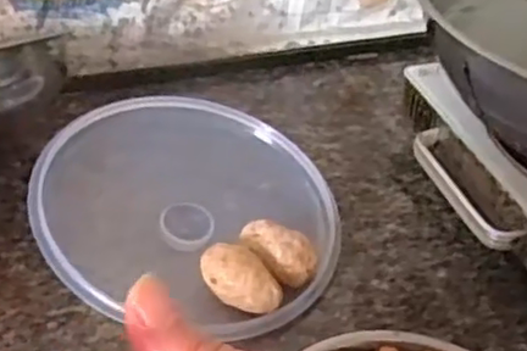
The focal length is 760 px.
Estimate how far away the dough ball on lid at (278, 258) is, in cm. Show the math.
Endpoints: (251, 220), (308, 283)
True span ≈ 5.8 cm
Apparent span = √((308 − 251)² + (283 − 220)²) = 85 px
Depth = focal length × true span / apparent span = 760 × 5.8 / 85 = 51.9 cm
